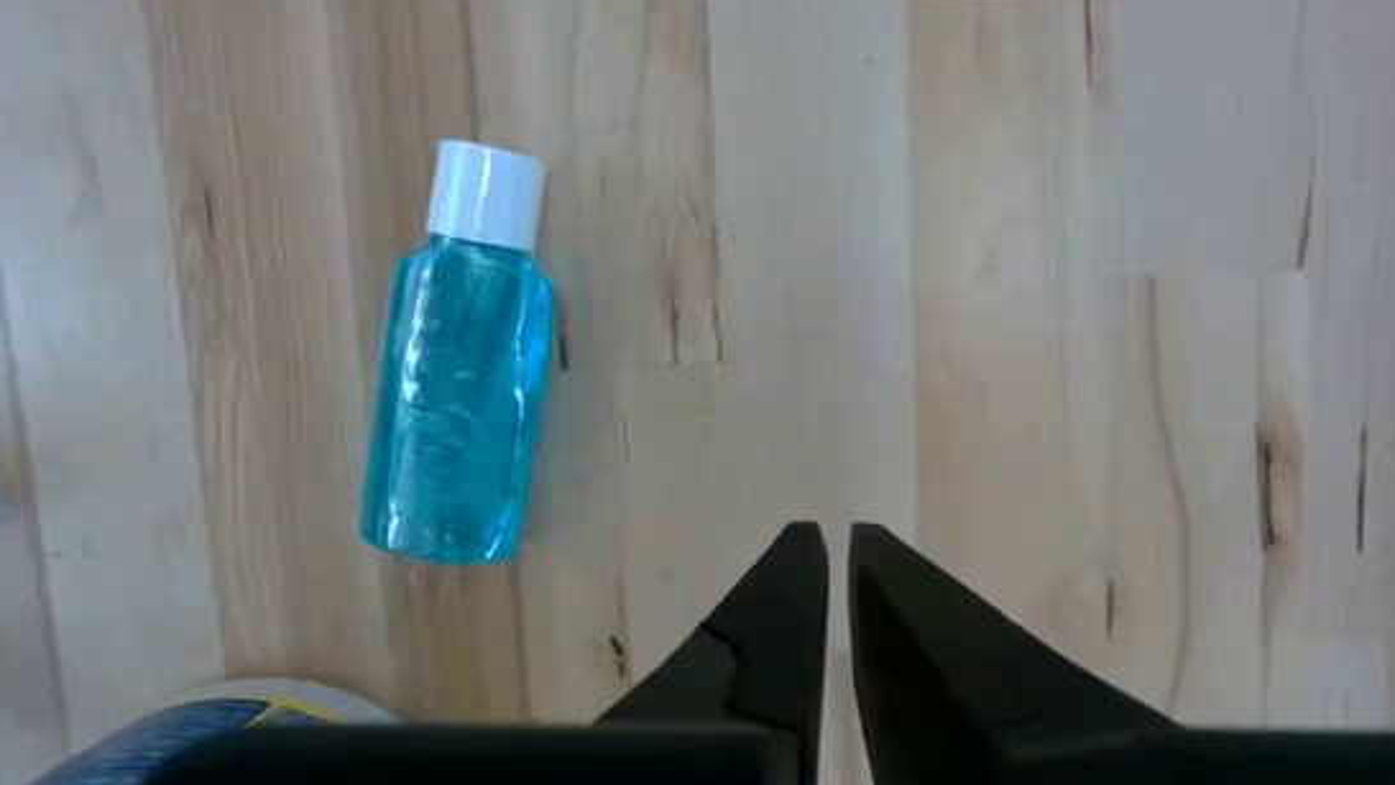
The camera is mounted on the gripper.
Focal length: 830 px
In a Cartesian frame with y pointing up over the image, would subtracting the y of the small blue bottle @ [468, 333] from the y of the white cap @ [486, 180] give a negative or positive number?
positive
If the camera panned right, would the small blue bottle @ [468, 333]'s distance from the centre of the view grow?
yes
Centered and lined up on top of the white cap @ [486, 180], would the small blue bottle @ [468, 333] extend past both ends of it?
yes
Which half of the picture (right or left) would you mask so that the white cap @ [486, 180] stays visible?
right
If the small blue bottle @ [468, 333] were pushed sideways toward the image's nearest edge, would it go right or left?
left
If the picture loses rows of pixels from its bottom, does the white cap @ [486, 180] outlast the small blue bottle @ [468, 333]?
yes
